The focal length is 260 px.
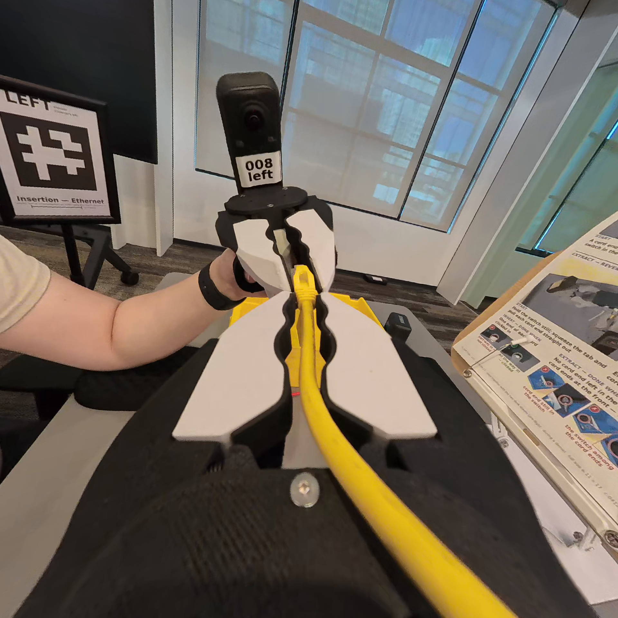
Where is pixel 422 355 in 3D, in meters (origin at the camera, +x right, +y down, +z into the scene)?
(0.287, 0.119, 0.658)

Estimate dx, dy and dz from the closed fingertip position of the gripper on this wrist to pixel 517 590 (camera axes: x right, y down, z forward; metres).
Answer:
(0.032, 0.049, -0.106)

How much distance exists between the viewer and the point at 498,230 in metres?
2.835

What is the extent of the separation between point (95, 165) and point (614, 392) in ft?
3.644

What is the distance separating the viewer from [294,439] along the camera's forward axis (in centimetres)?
38.0

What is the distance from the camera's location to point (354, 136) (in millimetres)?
2602

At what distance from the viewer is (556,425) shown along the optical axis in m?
0.288

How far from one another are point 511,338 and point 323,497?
0.426 meters

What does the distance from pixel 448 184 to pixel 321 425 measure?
11.896 ft

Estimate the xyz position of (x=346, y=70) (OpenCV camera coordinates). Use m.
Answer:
(0.338, -2.152, 2.334)

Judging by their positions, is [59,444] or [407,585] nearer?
[407,585]

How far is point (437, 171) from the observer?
113.84 inches

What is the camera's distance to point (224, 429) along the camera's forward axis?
0.065 meters

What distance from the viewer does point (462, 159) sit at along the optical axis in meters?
2.867

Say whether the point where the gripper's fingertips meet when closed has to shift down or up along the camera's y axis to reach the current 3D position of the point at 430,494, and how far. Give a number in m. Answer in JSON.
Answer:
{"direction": "down", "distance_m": 0.042}

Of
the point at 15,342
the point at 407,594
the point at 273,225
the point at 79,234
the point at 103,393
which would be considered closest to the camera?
the point at 407,594

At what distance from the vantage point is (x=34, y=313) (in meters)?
0.301

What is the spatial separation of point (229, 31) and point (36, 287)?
287.7 centimetres

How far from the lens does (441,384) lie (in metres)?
0.077

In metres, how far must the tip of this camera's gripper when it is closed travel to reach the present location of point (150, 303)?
0.304

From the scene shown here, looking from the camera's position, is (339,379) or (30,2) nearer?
(339,379)

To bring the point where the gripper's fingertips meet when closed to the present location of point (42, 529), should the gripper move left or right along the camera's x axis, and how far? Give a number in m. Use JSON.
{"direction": "left", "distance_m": 0.248}

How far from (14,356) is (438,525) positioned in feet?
6.005

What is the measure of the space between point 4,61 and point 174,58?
1571mm

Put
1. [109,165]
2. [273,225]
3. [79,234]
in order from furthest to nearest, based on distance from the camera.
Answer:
[79,234] → [109,165] → [273,225]

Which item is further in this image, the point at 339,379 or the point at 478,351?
the point at 478,351

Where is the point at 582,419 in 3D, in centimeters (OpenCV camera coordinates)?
(29.1, 11.8, 27.6)
